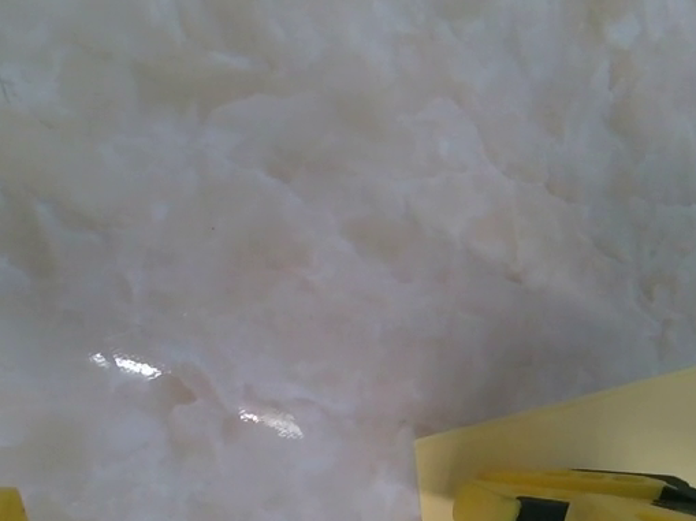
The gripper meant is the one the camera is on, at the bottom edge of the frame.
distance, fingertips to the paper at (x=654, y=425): 24 centimeters.
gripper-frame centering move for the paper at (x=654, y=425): 18 centimeters to the right / 9 centimeters down.
